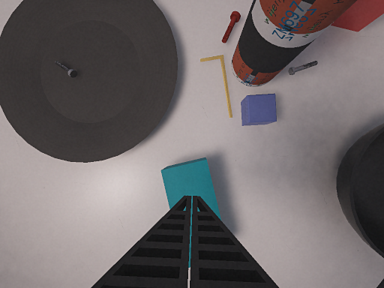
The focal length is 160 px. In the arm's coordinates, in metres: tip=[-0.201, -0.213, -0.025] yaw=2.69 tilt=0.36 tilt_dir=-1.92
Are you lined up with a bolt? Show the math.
Bolt: at (307, 65)
Spot straight below the gripper: (195, 178)
Gap right in the image ≈ 0.121 m
Gap up in the image ≈ 0.127 m
Image right, in the arm's axes = (cos(yaw), sin(yaw)) = (cos(2.69), sin(2.69)) = (-0.900, 0.436)
Image up, in the arm's axes = (-sin(yaw), cos(yaw)) = (-0.436, -0.900)
Move = gap right · image right + gap up · image up = 0.121 · (-0.900, 0.436) + 0.127 · (-0.436, -0.900) = (-0.164, -0.062) m
Target = tip + move = (-0.201, -0.213) + (-0.164, -0.062) = (-0.365, -0.275) m
Distance to move = √((-0.164)² + (-0.062)²) = 0.175 m
Lined up (within 0.02 m)? 0.175 ≥ 0.02, so no
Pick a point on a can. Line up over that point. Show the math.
Can: at (280, 35)
Spot straight below the gripper: (195, 178)
Gap right in the image ≈ 0.052 m
Gap up in the image ≈ 0.105 m
Image right, in the arm's axes = (cos(yaw), sin(yaw)) = (cos(2.69), sin(2.69)) = (-0.900, 0.436)
Image up, in the arm's axes = (-sin(yaw), cos(yaw)) = (-0.436, -0.900)
Move = gap right · image right + gap up · image up = 0.052 · (-0.900, 0.436) + 0.105 · (-0.436, -0.900) = (-0.093, -0.072) m
Target = tip + move = (-0.201, -0.213) + (-0.093, -0.072) = (-0.294, -0.285) m
Distance to move = √((-0.093)² + (-0.072)²) = 0.118 m
Lined up already (within 0.02 m)? 0.118 ≥ 0.02, so no
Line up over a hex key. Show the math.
Hex key: at (224, 79)
Spot straight below the gripper: (195, 178)
Gap right in the image ≈ 0.030 m
Gap up in the image ≈ 0.111 m
Image right, in the arm's axes = (cos(yaw), sin(yaw)) = (cos(2.69), sin(2.69)) = (-0.900, 0.436)
Image up, in the arm's axes = (-sin(yaw), cos(yaw)) = (-0.436, -0.900)
Move = gap right · image right + gap up · image up = 0.030 · (-0.900, 0.436) + 0.111 · (-0.436, -0.900) = (-0.075, -0.087) m
Target = tip + move = (-0.201, -0.213) + (-0.075, -0.087) = (-0.276, -0.300) m
Distance to move = √((-0.075)² + (-0.087)²) = 0.115 m
Lined up already (within 0.02 m)? 0.115 ≥ 0.02, so no
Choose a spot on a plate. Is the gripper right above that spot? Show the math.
Plate: at (105, 84)
Spot straight below the gripper: (195, 178)
Gap right in the image ≈ -0.113 m
Gap up in the image ≈ 0.103 m
Image right, in the arm's axes = (cos(yaw), sin(yaw)) = (cos(2.69), sin(2.69)) = (-0.900, 0.436)
Image up, in the arm's axes = (-sin(yaw), cos(yaw)) = (-0.436, -0.900)
Move = gap right · image right + gap up · image up = -0.113 · (-0.900, 0.436) + 0.103 · (-0.436, -0.900) = (0.057, -0.142) m
Target = tip + move = (-0.201, -0.213) + (0.057, -0.142) = (-0.144, -0.355) m
Distance to move = √(0.057² + (-0.142)²) = 0.153 m
Lined up (within 0.02 m)? 0.153 ≥ 0.02, so no
